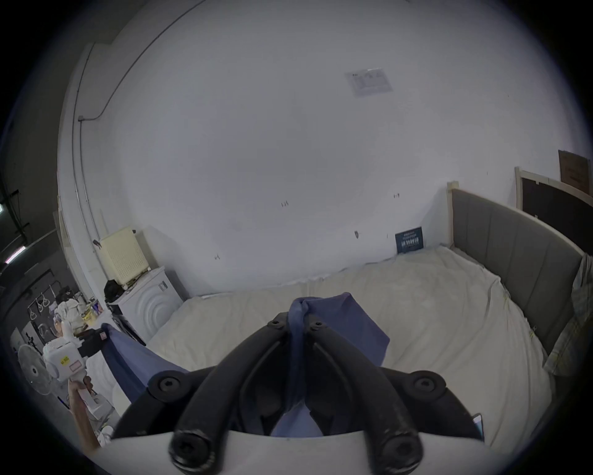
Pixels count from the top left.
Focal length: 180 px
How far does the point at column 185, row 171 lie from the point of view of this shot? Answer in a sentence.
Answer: The point at column 185, row 171 lies at roughly 101.6 cm from the camera.
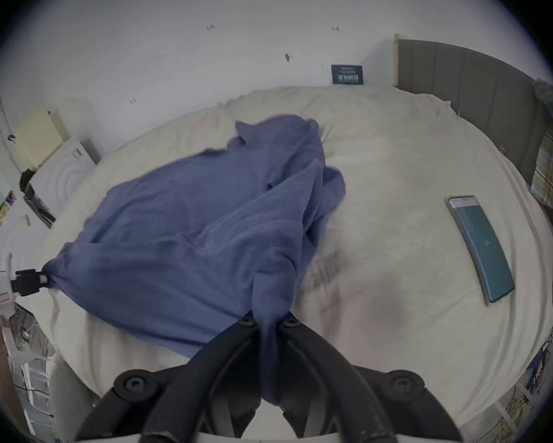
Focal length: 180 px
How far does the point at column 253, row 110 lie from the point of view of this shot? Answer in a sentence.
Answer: The point at column 253, row 110 lies at roughly 53.4 cm from the camera.
